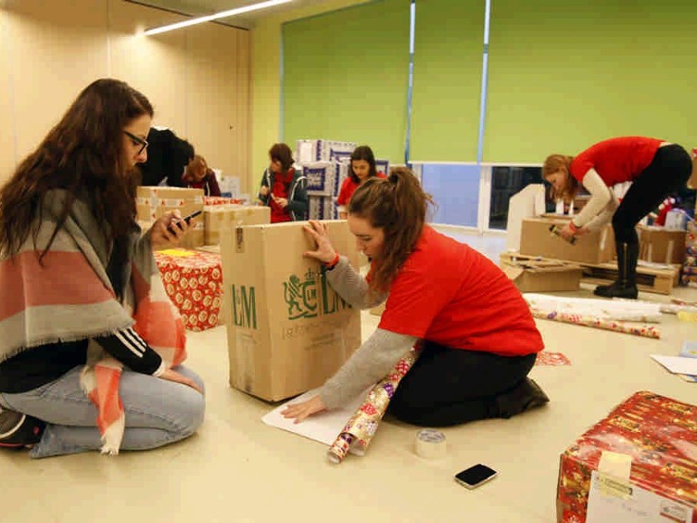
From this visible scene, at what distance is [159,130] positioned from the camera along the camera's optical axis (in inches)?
215

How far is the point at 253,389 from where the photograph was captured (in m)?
2.02

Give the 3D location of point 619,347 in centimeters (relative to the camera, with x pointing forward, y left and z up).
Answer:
(284, -135, -43)

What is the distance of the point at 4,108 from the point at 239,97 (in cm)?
358

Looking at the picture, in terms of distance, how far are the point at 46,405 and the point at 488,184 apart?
619 cm

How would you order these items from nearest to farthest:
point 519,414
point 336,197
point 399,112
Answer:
1. point 519,414
2. point 336,197
3. point 399,112

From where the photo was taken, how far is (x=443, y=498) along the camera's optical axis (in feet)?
4.79

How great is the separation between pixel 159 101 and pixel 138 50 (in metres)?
0.74

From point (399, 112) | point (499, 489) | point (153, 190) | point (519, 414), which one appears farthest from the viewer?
point (399, 112)

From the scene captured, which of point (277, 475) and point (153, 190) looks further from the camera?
point (153, 190)

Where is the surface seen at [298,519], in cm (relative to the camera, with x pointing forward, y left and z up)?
(135, 12, -61)

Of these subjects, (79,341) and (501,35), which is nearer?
(79,341)

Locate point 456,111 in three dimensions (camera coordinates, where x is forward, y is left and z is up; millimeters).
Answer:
(6909, -1312, 1820)

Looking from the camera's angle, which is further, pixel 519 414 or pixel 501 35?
pixel 501 35

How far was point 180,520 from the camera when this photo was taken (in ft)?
4.35

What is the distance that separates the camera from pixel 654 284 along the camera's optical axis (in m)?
4.18

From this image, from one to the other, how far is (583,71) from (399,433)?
5.26 metres

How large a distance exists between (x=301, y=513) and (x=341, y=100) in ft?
24.3

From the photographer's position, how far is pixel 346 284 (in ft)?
6.61

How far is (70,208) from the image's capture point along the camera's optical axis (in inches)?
56.5

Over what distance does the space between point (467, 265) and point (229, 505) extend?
0.98 metres

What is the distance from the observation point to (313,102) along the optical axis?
8603 mm

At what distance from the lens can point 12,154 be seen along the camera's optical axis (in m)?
7.14
